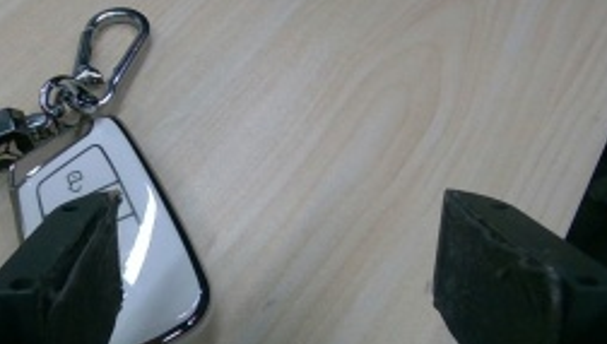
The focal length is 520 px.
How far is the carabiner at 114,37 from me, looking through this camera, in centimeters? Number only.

17.4

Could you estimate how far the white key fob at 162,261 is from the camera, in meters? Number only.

0.124

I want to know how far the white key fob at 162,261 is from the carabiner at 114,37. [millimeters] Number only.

90

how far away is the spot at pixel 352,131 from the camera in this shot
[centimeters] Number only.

16.7

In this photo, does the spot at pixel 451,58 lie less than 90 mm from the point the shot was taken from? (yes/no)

no

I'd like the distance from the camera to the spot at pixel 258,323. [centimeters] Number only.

13.4

